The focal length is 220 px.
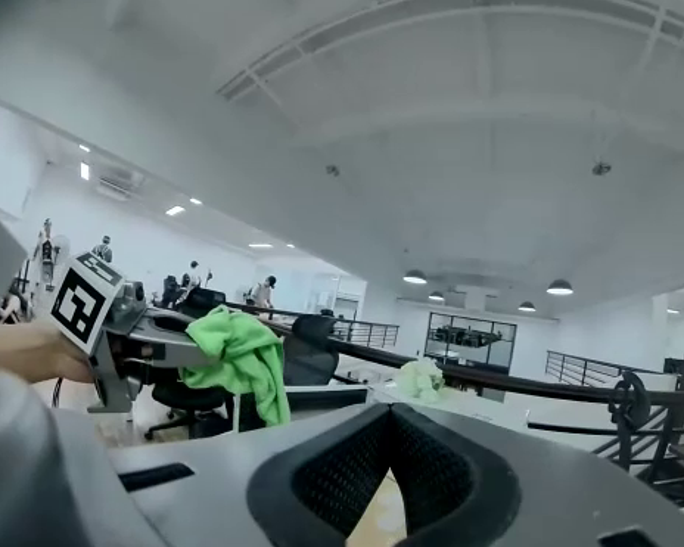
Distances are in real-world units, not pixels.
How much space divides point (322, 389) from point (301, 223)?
4.037 metres

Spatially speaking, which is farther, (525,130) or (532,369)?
(532,369)

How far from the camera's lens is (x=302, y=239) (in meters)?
4.540

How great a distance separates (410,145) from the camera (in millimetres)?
2946

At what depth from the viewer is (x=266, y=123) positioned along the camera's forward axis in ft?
9.670

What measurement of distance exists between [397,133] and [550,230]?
3610 mm

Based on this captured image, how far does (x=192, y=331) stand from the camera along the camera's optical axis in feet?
0.762

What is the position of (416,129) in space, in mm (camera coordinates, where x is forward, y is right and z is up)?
(2649, 918, 1988)

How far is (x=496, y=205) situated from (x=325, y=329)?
13.175 ft

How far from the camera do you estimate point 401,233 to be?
546.9 centimetres

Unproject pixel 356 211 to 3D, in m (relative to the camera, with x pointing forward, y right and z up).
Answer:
(4.885, 0.284, 1.372)

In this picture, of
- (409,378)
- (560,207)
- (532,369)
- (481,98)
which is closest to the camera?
(409,378)

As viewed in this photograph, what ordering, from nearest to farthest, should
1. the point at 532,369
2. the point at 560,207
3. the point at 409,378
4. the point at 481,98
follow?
the point at 409,378, the point at 481,98, the point at 560,207, the point at 532,369

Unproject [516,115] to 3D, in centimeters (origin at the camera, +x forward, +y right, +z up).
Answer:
(178.7, 187.2, 190.6)

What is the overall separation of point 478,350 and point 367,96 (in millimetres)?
8696

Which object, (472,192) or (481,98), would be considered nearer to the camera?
(481,98)

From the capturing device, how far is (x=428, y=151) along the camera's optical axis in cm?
293.8

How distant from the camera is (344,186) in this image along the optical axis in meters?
4.272

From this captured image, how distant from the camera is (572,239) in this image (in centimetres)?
312.3

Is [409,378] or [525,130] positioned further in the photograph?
[525,130]

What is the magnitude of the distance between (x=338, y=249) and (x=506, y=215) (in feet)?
12.234

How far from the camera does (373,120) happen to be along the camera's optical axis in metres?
2.733

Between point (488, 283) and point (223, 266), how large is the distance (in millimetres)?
9837
